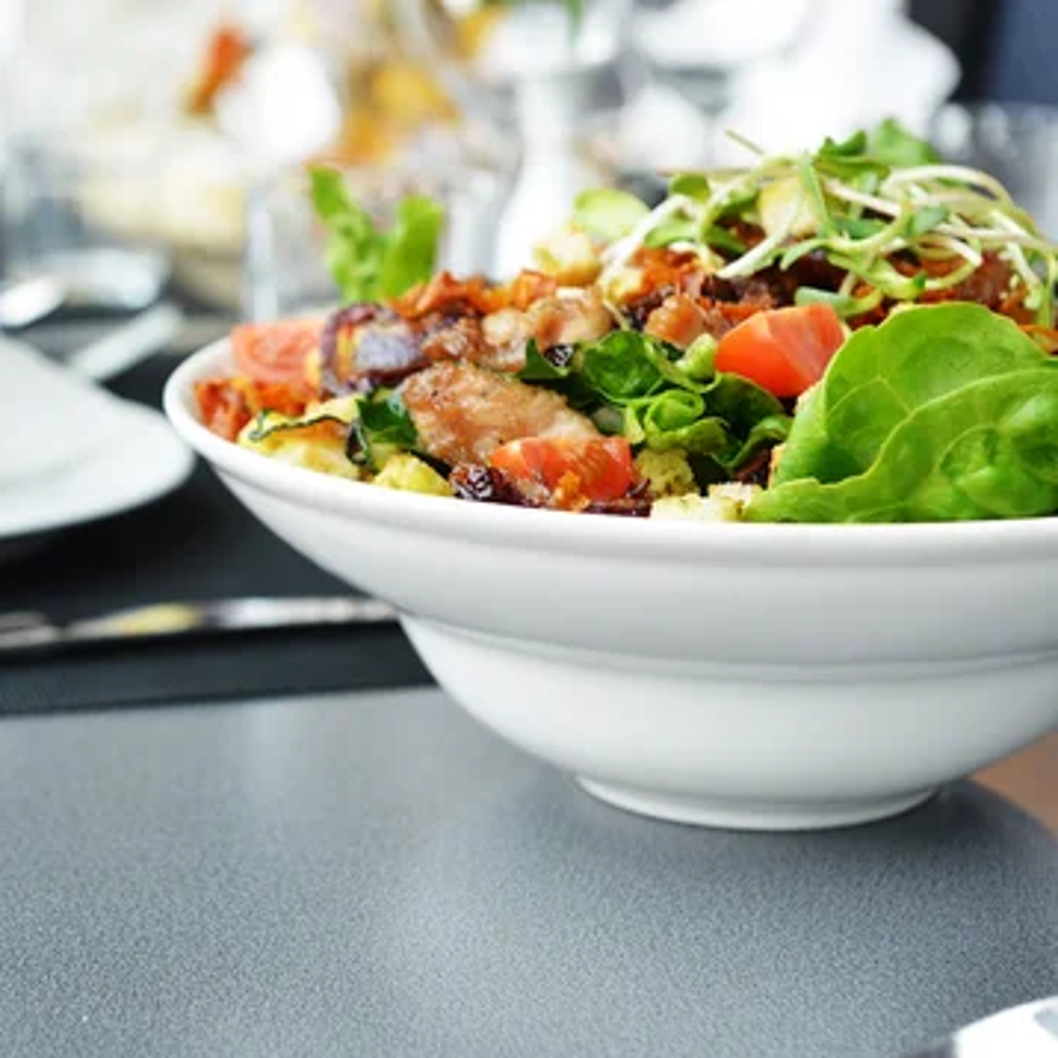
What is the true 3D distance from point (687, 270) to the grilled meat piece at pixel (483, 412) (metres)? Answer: 0.070
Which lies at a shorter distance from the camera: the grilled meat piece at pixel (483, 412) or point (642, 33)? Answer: grilled meat piece at pixel (483, 412)
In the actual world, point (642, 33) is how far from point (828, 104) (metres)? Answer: 0.104
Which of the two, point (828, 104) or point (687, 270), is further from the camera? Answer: point (828, 104)
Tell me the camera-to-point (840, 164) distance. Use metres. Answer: 0.862
